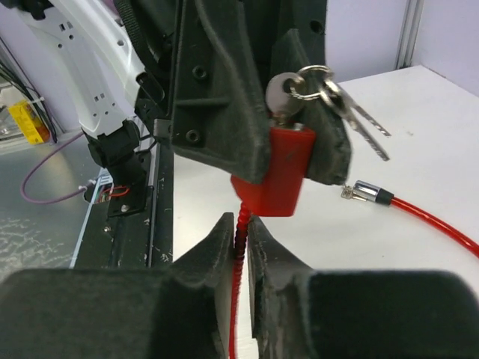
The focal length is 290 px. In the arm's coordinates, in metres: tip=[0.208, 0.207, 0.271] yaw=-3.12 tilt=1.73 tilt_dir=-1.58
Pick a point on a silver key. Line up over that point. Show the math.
Silver key: at (283, 105)
Going straight down, the gripper lands at: (240, 219)
Gap right in the picture ~ 0.024 m
Gap up in the picture ~ -0.014 m, ignoring height (the point only appears above the landing spot because of the viewpoint)
Picture right, in the arm's axes = (cos(yaw), sin(yaw)) = (cos(-3.12), sin(-3.12)) = (-1.000, -0.022)
Picture up, in the arm's axes = (-sin(yaw), cos(yaw)) = (0.022, -1.000)
Move = gap right * picture right + gap up * picture up = 0.024 * (-1.000, -0.022) + (-0.014) * (0.022, -1.000) = (-0.024, 0.013) m
New position = tip + move = (0.208, 0.207) + (-0.024, 0.013) = (0.184, 0.220) m
Distance to move = sqrt((-0.024)**2 + 0.013**2) = 0.027 m
Lined up already (within 0.02 m)? 0.027 >= 0.02, so no
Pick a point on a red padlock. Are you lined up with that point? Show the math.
Red padlock: at (272, 198)
Going straight down, the gripper lands at: (240, 219)
Gap right in the picture ~ 0.017 m
Gap up in the picture ~ -0.036 m, ignoring height (the point only appears above the landing spot because of the viewpoint)
Picture right, in the arm's axes = (cos(yaw), sin(yaw)) = (cos(-3.12), sin(-3.12)) = (-1.000, -0.022)
Picture up, in the arm's axes = (-sin(yaw), cos(yaw)) = (0.022, -1.000)
Move = gap right * picture right + gap up * picture up = 0.017 * (-1.000, -0.022) + (-0.036) * (0.022, -1.000) = (-0.018, 0.036) m
New position = tip + move = (0.208, 0.207) + (-0.018, 0.036) = (0.190, 0.243) m
Distance to move = sqrt((-0.018)**2 + 0.036**2) = 0.040 m
Lined up (within 0.02 m)? 0.040 >= 0.02, so no
